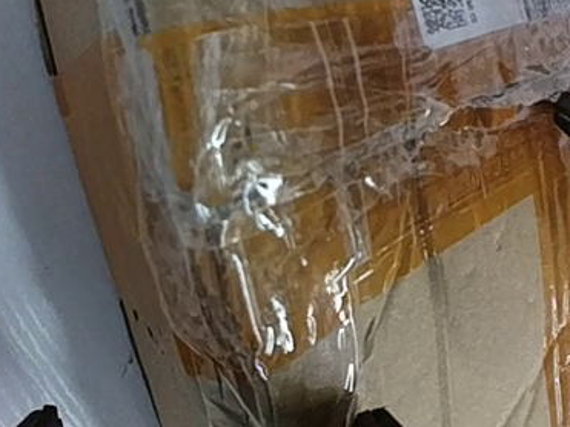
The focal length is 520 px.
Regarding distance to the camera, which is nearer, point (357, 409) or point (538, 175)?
point (357, 409)

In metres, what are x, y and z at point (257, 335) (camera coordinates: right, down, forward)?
(-0.004, 0.020, 0.085)

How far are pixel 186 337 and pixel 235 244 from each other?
0.025m

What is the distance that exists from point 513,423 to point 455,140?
0.311 ft

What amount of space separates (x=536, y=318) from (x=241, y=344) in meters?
0.104

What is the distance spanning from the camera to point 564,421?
0.166 meters

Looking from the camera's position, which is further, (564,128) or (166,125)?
(564,128)

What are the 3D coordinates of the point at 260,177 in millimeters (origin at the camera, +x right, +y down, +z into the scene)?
(-4, -6, 82)

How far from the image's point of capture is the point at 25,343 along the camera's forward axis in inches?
4.95

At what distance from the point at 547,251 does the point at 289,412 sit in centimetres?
9.7

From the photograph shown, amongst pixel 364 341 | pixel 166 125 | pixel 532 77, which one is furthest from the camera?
pixel 532 77

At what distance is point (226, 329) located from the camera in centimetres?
8.5

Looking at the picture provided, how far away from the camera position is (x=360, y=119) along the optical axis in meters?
0.092

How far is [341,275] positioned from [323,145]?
0.079ft

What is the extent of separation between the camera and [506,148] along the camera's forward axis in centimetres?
12.6

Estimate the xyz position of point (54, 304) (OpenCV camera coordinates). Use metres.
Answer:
(-0.061, 0.025, 0.129)

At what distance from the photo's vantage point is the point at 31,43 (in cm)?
11.8

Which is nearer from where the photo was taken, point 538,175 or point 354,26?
point 354,26

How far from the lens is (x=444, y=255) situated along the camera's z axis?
115 mm

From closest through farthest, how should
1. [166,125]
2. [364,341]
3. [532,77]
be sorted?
[166,125] → [364,341] → [532,77]

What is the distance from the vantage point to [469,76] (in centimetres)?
11.1

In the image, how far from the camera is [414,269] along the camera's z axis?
0.109m

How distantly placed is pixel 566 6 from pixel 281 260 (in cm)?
12.8
